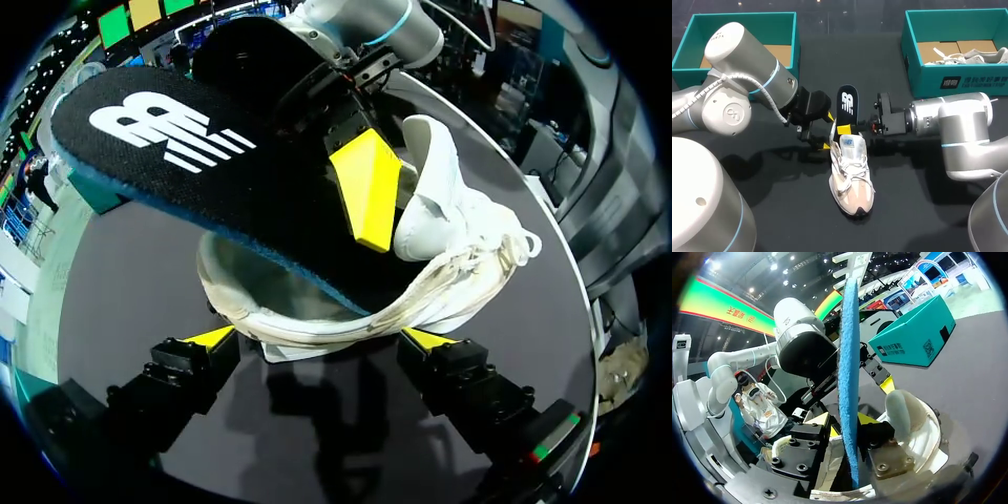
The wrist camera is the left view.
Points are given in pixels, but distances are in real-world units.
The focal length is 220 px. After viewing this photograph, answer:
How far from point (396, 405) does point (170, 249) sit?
308mm

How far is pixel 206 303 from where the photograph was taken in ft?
0.656

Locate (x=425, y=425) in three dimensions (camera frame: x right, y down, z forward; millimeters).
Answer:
(83, 149, 133)

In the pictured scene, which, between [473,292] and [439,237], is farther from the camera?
[473,292]

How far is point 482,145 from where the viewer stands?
34.0 centimetres

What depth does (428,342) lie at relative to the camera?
86 mm

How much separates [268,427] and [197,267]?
18.4 centimetres

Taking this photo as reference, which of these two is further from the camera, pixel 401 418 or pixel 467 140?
pixel 467 140

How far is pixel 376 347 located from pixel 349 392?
0.150 ft

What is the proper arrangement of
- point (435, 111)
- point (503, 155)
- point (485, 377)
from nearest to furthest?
point (485, 377), point (503, 155), point (435, 111)

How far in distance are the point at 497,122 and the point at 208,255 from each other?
2.761 metres

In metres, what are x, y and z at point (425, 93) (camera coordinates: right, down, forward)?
(0.286, -0.467, 0.491)

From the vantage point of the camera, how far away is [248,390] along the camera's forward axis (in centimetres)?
15.8

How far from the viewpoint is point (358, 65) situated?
0.090 metres

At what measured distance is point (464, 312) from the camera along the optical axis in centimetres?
14.7

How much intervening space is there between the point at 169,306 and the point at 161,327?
0.026 metres

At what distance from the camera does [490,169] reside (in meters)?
0.296

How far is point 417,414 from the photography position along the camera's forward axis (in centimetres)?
14.0

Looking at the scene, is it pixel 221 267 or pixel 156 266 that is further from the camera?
pixel 156 266

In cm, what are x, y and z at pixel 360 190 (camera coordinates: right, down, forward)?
(1.1, -2.1, 7.4)

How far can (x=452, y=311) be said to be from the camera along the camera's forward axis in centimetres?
13.3

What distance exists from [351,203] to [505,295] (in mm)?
229

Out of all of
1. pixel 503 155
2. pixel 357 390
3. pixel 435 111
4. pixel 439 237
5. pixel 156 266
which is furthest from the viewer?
pixel 435 111
